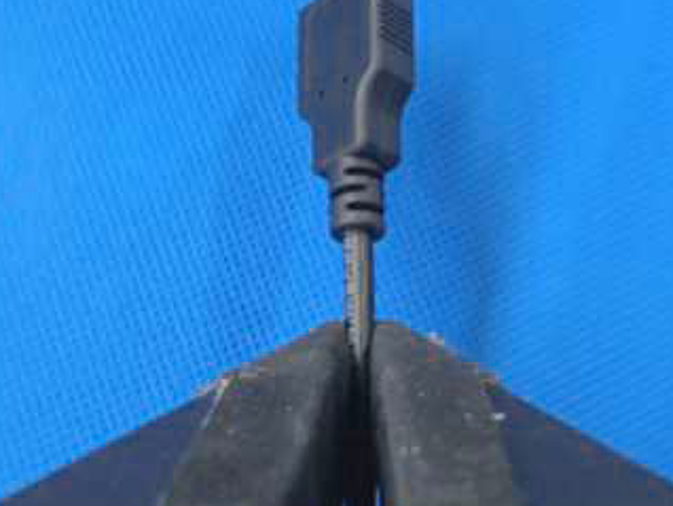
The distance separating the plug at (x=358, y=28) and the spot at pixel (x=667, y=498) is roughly 9.1cm.
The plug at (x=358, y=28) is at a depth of 16.8cm.
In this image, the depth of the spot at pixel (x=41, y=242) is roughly 18.1cm.
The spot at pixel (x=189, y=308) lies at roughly 17.9cm from the camera.
